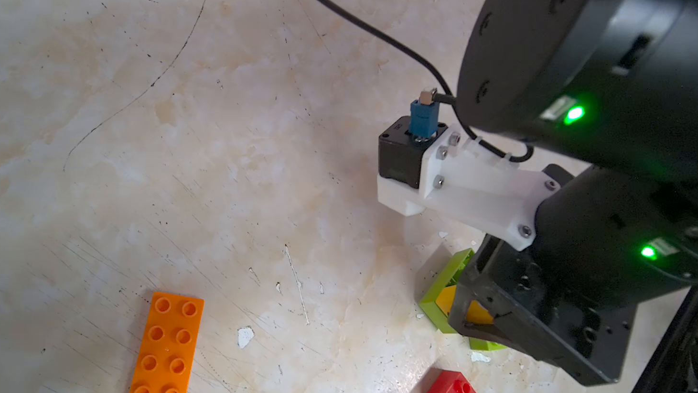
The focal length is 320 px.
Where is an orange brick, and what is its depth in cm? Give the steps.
Pixel: (165, 350)
Edge pixels: (140, 349), (193, 359)
Size in pixels = sqrt((193 - 140)^2 + (359 - 349)^2) = 54 px
True size: about 3.1 cm
Depth = focal length * true size / size in pixels = 320 * 3.1 / 54 = 18.4 cm
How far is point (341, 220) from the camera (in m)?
0.268
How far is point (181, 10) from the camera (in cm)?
26.9
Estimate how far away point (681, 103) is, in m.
0.074
